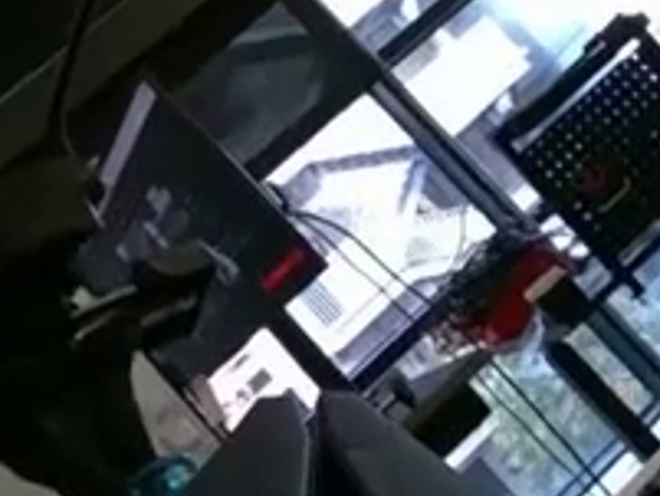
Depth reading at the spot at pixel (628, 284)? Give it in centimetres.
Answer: 262
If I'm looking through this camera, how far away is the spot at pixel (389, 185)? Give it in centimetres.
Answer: 356
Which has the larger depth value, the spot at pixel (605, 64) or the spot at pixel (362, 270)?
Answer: spot at pixel (362, 270)
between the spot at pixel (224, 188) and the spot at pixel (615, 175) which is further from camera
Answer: spot at pixel (615, 175)
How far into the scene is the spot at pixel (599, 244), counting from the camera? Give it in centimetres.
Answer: 255
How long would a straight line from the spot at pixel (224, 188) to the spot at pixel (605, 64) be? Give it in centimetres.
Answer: 153
